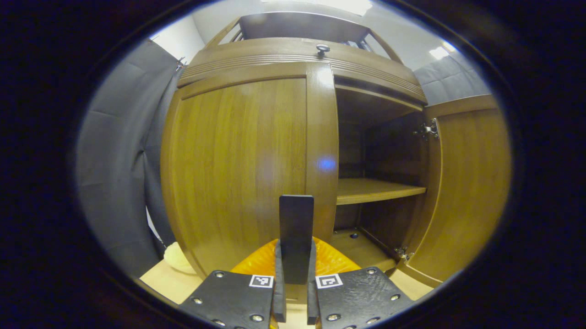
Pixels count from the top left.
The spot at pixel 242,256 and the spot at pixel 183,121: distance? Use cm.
27 centimetres
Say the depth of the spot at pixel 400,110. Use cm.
26 centimetres
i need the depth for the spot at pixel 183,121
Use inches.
7 inches
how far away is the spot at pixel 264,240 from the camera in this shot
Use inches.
7 inches
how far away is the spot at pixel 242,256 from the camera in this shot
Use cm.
19 centimetres
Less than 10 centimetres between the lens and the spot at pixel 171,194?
no
